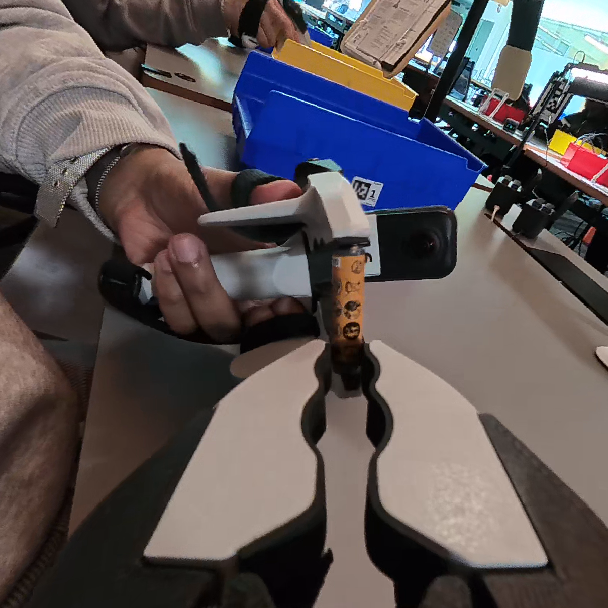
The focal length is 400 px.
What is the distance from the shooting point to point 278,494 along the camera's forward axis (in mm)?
71

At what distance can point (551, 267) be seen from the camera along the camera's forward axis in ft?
2.07

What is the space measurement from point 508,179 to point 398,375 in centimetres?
84.1

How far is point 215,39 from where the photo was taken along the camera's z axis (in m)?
1.25

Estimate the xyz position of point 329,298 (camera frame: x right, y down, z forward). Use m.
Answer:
(0.015, 0.000, 0.210)

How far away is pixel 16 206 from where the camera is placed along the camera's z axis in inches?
15.07

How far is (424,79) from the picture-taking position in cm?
431.4

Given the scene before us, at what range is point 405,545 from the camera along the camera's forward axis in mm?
62

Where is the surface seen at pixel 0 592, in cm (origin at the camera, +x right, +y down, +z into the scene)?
(-12.4, 12.1, 16.6)

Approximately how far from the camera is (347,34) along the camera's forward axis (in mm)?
1392

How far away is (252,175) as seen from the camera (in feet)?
0.71

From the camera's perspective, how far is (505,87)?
8.544 ft

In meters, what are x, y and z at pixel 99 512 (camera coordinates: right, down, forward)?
(-0.035, 0.037, 0.070)

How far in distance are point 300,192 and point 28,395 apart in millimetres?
164
